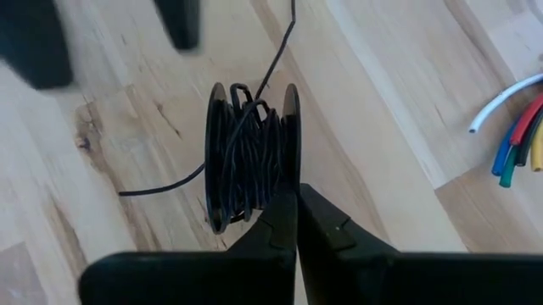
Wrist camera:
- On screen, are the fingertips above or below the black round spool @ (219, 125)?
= below
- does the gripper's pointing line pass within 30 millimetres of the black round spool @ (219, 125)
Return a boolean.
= false
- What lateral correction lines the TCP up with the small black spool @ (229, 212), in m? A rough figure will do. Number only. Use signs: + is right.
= -0.03
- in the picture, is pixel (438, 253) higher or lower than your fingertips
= lower
